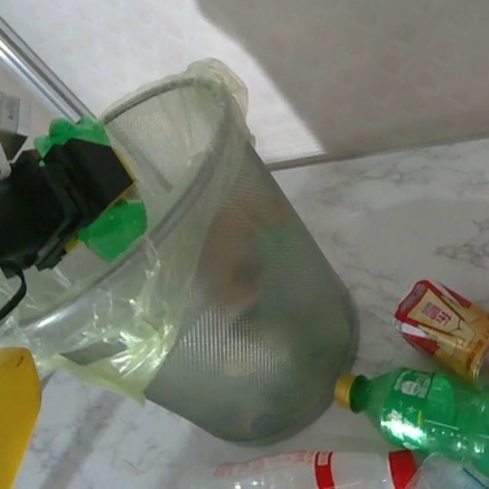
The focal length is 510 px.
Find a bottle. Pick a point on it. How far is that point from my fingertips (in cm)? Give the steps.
Where the fingertips would meet: pixel (290, 378), depth ≈ 9.3 cm
Bottle: pixel (424, 411), depth ≈ 38.3 cm
Forward = object depth - fingertip depth = 38.3 - 9.3 = 29.0 cm
Right of the fingertips ≈ 10.3 cm
Down from the fingertips ≈ 13.7 cm
Total distance = sqrt(forward^2 + right^2 + down^2) = sqrt(29.0^2 + 10.3^2 + 13.7^2) = 33.7 cm
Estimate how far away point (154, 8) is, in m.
0.671
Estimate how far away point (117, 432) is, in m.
0.608
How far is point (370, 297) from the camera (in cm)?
55.6
